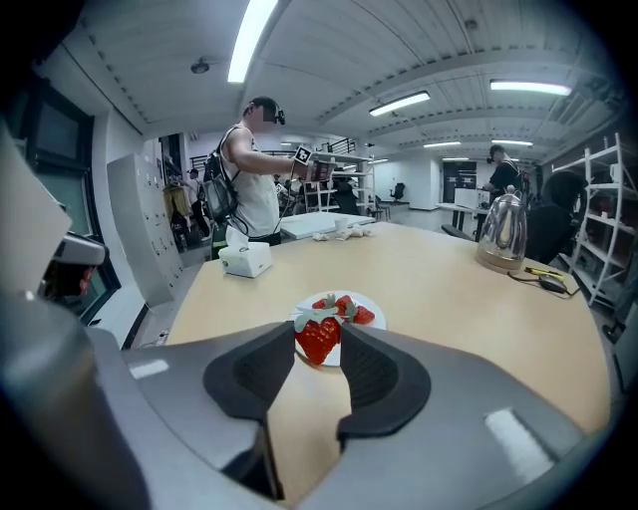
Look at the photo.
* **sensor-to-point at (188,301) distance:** 11.7 inches.
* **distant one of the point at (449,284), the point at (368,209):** The point at (368,209).
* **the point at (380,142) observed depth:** 166.4 inches.
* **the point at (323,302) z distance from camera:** 9.3 inches.
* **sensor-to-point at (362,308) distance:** 8.5 inches.
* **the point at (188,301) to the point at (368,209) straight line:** 172.3 inches.
